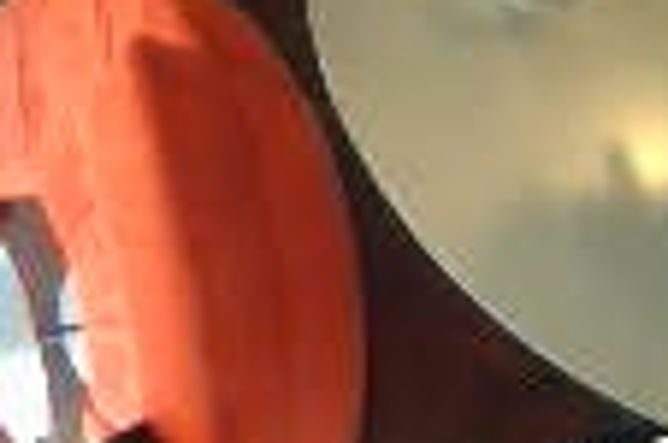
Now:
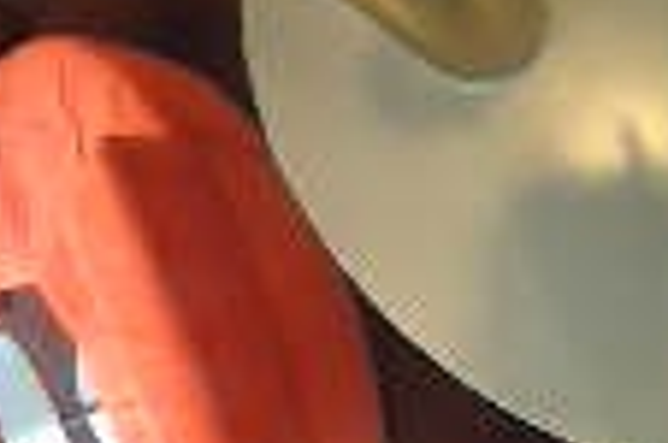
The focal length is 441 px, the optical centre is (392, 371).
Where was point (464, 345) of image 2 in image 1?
[478, 258]
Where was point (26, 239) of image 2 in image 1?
[36, 145]
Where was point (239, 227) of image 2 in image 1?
[254, 152]
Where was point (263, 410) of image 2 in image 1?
[247, 337]
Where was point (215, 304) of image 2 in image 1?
[217, 219]
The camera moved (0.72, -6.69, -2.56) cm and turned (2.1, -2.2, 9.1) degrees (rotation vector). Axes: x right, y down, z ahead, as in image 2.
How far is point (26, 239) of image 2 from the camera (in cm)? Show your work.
Match in image 1: (36, 145)
Lens distortion: too large to triangulate
Depth ≈ 122.7 cm
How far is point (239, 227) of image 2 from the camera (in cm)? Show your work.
Match in image 1: (254, 152)
Lens distortion: too large to triangulate
Depth ≈ 88.1 cm
